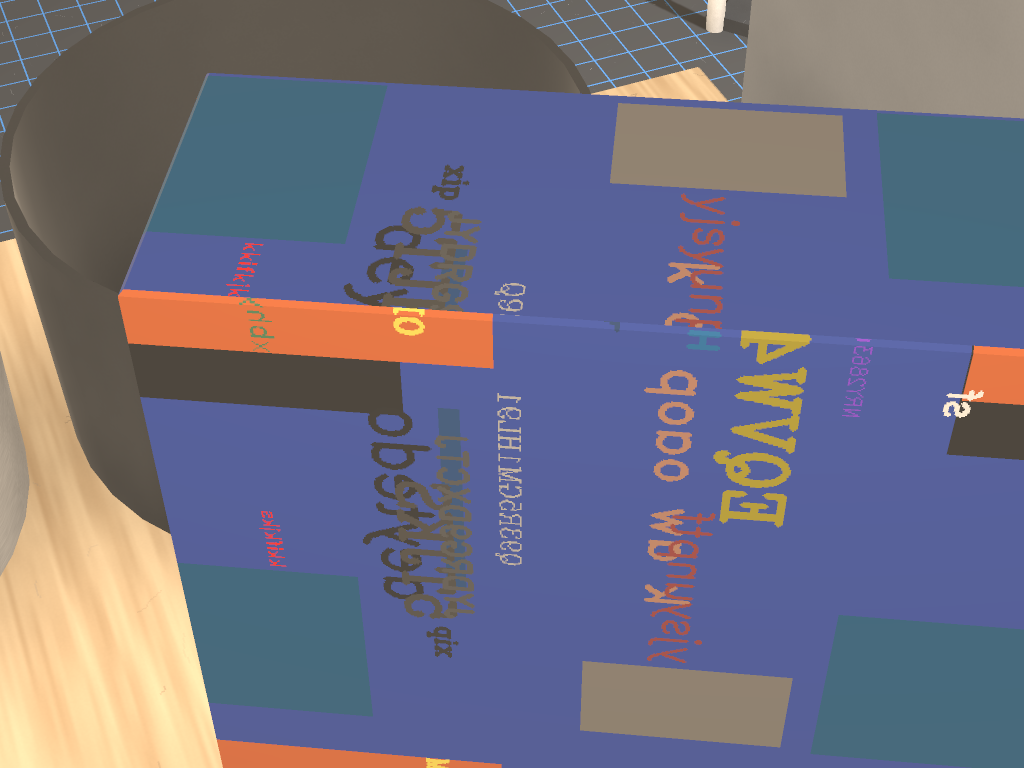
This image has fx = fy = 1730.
further back: the spot at pixel 0,115 or the spot at pixel 451,766 - The spot at pixel 0,115
larger camera distance the spot at pixel 661,54 or the spot at pixel 655,305 - The spot at pixel 661,54
the spot at pixel 801,553 depth (from camera) - 29 centimeters
the spot at pixel 762,199 depth - 28 centimeters
straight-line distance the spot at pixel 661,54 to the spot at pixel 801,553 - 160 centimeters
measured distance the spot at pixel 451,766 to the spot at pixel 0,115 - 156 centimeters
distance camera to the spot at pixel 845,537 - 29 centimeters
